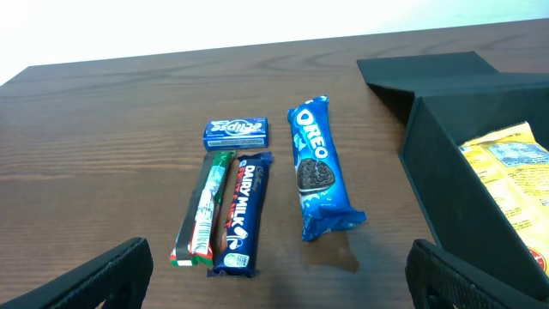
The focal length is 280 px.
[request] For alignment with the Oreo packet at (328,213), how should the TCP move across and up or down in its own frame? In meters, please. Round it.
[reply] right: 0.04 meters, then down: 0.07 meters
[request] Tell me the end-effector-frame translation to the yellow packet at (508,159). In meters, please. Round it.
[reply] right: 0.20 meters, then down: 0.04 meters, then forward: 0.15 meters
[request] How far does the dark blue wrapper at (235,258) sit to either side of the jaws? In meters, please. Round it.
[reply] left: 0.03 meters
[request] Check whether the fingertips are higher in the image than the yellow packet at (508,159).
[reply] no
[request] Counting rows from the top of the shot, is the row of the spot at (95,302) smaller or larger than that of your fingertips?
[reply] larger
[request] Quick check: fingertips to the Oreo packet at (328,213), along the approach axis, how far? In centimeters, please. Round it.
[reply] 11 centimeters
